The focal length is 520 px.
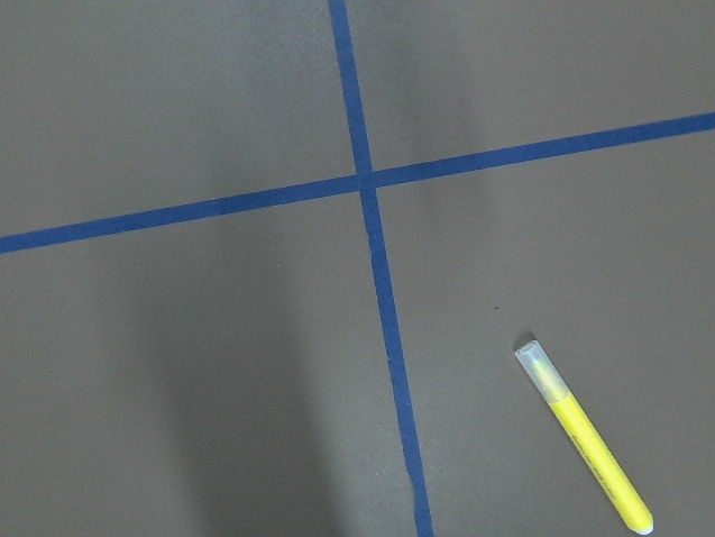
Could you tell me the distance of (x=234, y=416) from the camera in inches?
12.72

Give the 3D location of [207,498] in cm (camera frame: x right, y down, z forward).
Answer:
(-9.4, 14.4, 32.5)

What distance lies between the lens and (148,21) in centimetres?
31.3

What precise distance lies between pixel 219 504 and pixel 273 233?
0.571 feet

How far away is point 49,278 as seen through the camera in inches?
12.64

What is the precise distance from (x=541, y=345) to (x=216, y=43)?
271 millimetres

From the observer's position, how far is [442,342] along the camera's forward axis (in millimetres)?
320

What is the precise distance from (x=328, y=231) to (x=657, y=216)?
0.659ft

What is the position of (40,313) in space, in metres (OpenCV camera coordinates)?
(-0.197, 0.028, 0.322)

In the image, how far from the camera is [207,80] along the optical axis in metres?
0.314

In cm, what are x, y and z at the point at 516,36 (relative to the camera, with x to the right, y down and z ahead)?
(9.6, -14.0, 31.1)

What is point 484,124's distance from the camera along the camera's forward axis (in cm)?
31.4

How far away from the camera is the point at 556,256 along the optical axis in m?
0.317

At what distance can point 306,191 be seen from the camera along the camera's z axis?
31.6cm

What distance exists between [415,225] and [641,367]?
165 mm

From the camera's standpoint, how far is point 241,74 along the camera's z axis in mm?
314

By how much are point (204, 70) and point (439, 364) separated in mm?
230

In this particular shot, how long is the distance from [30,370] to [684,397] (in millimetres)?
407
